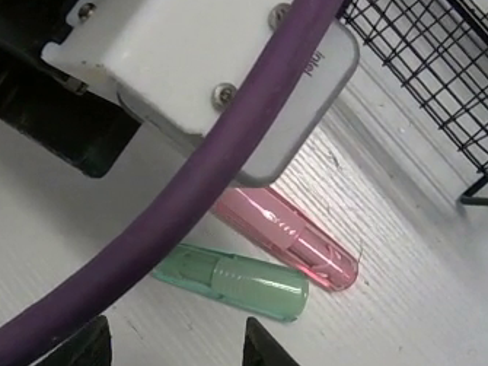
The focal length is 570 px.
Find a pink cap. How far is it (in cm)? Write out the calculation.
Position in the image: (262, 215)
Edges: (275, 256), (305, 214)
Apparent size = √((305 − 275)² + (256 − 214)²) = 52 px
Physical size ≈ 2.6 cm
Depth = focal length × physical size ÷ apparent size = 570 × 2.6 ÷ 52 = 28.5 cm
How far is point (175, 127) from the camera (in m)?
0.116
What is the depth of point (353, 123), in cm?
30.1
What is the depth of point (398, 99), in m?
0.300
